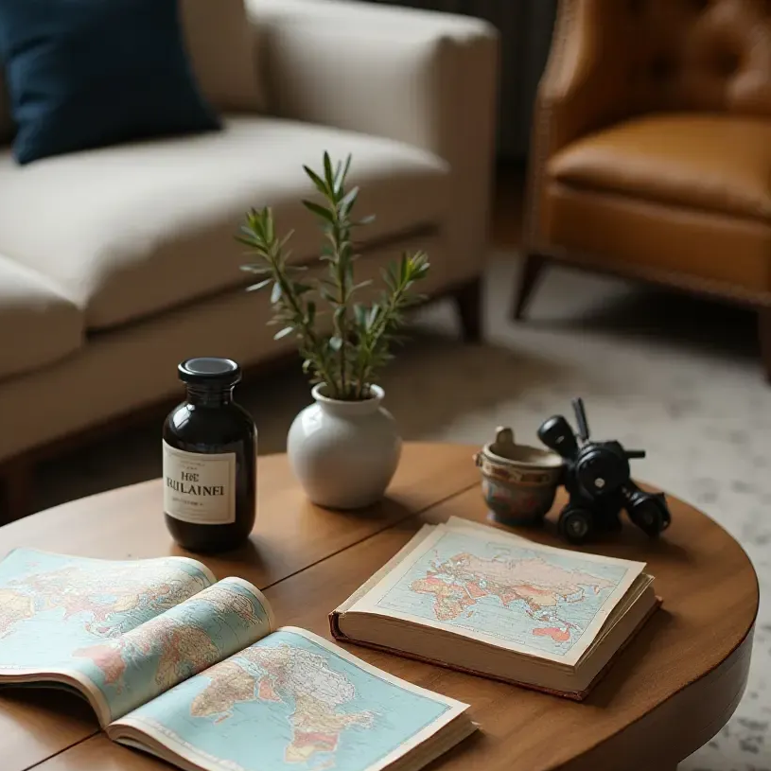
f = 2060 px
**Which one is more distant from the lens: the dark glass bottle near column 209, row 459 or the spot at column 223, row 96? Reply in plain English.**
Probably the spot at column 223, row 96.

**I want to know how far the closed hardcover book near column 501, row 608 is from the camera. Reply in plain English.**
It's about 162 cm away.

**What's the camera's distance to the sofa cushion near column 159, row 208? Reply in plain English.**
Depth: 239 cm.

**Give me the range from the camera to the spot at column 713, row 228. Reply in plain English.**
276 cm.

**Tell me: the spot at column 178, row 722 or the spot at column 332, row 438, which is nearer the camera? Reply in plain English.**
The closer one is the spot at column 178, row 722.

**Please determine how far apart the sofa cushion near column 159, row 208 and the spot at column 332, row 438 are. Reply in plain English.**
Close to 68 cm.

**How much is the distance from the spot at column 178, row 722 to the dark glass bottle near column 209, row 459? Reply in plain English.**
Looks like 29 cm.

